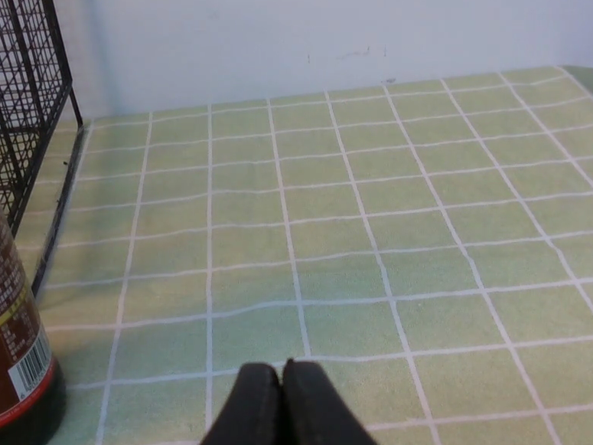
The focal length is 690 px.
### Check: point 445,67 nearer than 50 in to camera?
yes

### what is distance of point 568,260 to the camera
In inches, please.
15.2 in

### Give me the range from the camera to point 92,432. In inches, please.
12.2 in

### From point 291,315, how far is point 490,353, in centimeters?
10.0 cm

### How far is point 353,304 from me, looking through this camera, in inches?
14.5 in

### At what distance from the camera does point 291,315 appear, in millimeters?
364 mm

